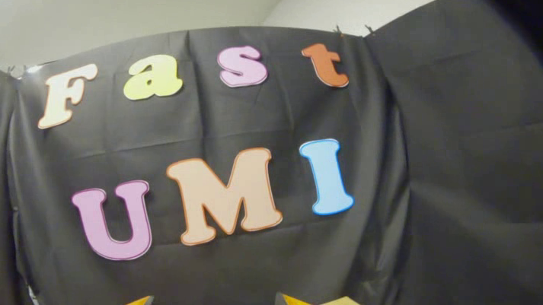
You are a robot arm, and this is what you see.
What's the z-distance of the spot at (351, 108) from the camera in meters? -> It's about 1.064 metres away.
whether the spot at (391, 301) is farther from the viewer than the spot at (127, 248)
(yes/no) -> yes
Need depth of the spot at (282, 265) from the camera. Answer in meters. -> The camera is 0.810 metres from the spot at (282, 265).
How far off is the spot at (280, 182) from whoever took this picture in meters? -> 0.898 metres, roughly.
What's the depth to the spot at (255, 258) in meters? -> Looks like 0.797 metres.
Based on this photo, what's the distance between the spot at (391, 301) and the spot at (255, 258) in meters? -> Roughly 0.715 metres.
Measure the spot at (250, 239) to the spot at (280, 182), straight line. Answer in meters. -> I'd say 0.255 metres.
